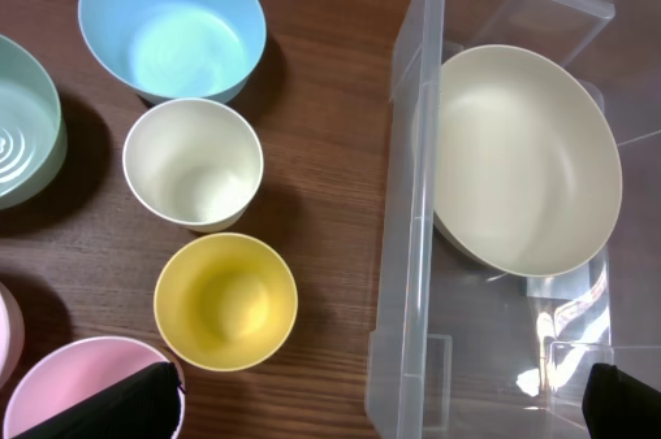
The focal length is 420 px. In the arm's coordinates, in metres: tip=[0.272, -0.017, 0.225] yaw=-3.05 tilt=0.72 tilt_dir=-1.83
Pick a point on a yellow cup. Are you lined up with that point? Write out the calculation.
Yellow cup: pixel (225, 290)
Spot straight below the gripper: (291, 341)
Error right in the picture ≈ -0.050 m
Error up in the picture ≈ 0.037 m
Picture right, in the arm's axes = (cos(yaw), sin(yaw)) = (cos(-3.05), sin(-3.05)) = (-0.996, -0.091)
Picture up, in the arm's axes = (-sin(yaw), cos(yaw)) = (0.091, -0.996)
Move = error right · picture right + error up · picture up = -0.050 · (-0.996, -0.091) + 0.037 · (0.091, -0.996) = (0.053, -0.032) m
Target = tip + move = (0.272, -0.017) + (0.053, -0.032) = (0.325, -0.049) m
Length of the move = √(0.053² + (-0.032)²) = 0.062 m
Lined up (within 0.02 m)? 0.062 ≥ 0.02, so no
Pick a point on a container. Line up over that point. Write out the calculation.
Container: pixel (489, 339)
Spot straight below the gripper: (291, 341)
Error right in the picture ≈ 0.169 m
Error up in the picture ≈ 0.001 m
Picture right, in the arm's axes = (cos(yaw), sin(yaw)) = (cos(-3.05), sin(-3.05)) = (-0.996, -0.091)
Picture up, in the arm's axes = (-sin(yaw), cos(yaw)) = (0.091, -0.996)
Move = error right · picture right + error up · picture up = 0.169 · (-0.996, -0.091) + 0.001 · (0.091, -0.996) = (-0.168, -0.016) m
Target = tip + move = (0.272, -0.017) + (-0.168, -0.016) = (0.104, -0.033) m
Length of the move = √((-0.168)² + (-0.016)²) = 0.169 m
Lined up to begin with (within 0.02 m)? 0.169 ≥ 0.02, so no
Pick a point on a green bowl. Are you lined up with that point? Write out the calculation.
Green bowl: pixel (14, 118)
Spot straight below the gripper: (291, 341)
Error right in the picture ≈ -0.197 m
Error up in the picture ≈ 0.150 m
Picture right, in the arm's axes = (cos(yaw), sin(yaw)) = (cos(-3.05), sin(-3.05)) = (-0.996, -0.091)
Picture up, in the arm's axes = (-sin(yaw), cos(yaw)) = (0.091, -0.996)
Move = error right · picture right + error up · picture up = -0.197 · (-0.996, -0.091) + 0.150 · (0.091, -0.996) = (0.210, -0.131) m
Target = tip + move = (0.272, -0.017) + (0.210, -0.131) = (0.482, -0.148) m
Length of the move = √(0.210² + (-0.131)²) = 0.248 m
Lined up (within 0.02 m)? 0.248 ≥ 0.02, so no
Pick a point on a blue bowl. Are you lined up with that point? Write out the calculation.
Blue bowl: pixel (180, 47)
Spot straight below the gripper: (291, 341)
Error right in the picture ≈ -0.101 m
Error up in the picture ≈ 0.227 m
Picture right, in the arm's axes = (cos(yaw), sin(yaw)) = (cos(-3.05), sin(-3.05)) = (-0.996, -0.091)
Picture up, in the arm's axes = (-sin(yaw), cos(yaw)) = (0.091, -0.996)
Move = error right · picture right + error up · picture up = -0.101 · (-0.996, -0.091) + 0.227 · (0.091, -0.996) = (0.121, -0.217) m
Target = tip + move = (0.272, -0.017) + (0.121, -0.217) = (0.393, -0.234) m
Length of the move = √(0.121² + (-0.217)²) = 0.248 m
Lined up (within 0.02 m)? 0.248 ≥ 0.02, so no
